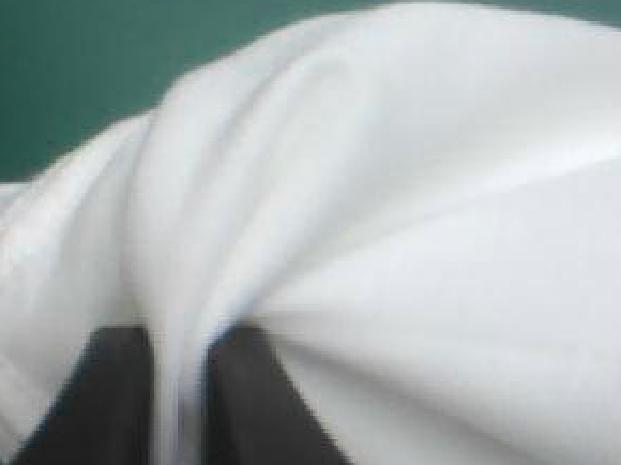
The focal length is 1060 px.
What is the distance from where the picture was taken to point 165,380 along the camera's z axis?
0.108m

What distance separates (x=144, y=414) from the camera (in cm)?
10.0

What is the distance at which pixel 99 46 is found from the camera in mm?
350

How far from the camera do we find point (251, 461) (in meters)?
0.089

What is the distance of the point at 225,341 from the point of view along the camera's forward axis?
0.368 ft

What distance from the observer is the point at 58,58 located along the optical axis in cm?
34.8

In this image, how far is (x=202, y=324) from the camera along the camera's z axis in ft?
0.363

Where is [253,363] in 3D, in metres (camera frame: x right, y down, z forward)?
(-0.006, 0.013, 0.107)

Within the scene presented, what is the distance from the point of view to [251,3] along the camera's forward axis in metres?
0.361

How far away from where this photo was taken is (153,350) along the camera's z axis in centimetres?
10.9
